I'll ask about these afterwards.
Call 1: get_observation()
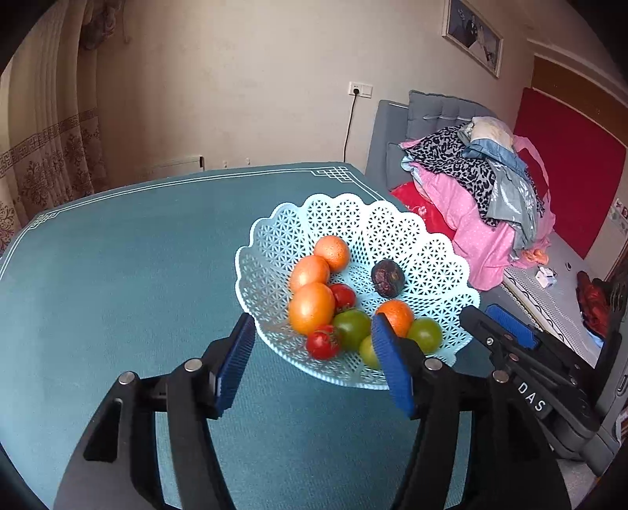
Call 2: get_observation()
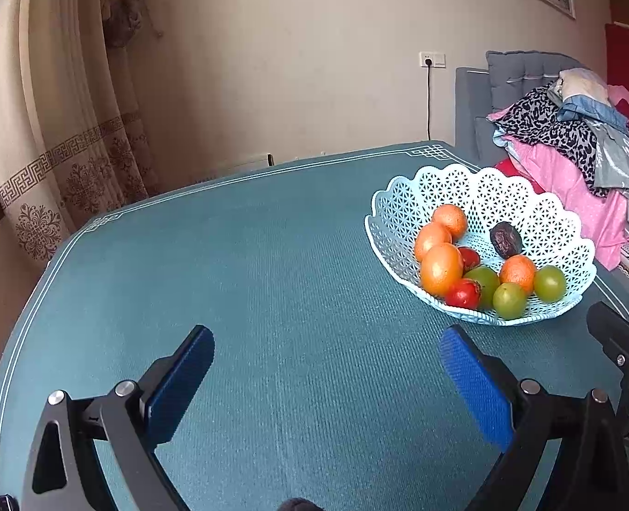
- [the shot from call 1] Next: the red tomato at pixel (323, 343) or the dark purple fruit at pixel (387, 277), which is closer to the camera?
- The red tomato.
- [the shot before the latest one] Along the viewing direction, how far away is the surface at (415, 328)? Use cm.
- About 16.7 cm.
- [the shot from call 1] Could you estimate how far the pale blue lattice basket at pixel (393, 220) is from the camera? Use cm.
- About 27.5 cm.
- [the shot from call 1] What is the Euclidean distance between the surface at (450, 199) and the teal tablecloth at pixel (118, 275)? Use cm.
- About 138.9 cm.
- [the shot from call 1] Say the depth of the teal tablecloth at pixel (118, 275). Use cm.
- About 21.6 cm.
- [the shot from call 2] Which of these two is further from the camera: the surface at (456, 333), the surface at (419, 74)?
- The surface at (419, 74).
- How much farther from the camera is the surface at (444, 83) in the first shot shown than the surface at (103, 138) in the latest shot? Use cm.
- 63.2 cm.
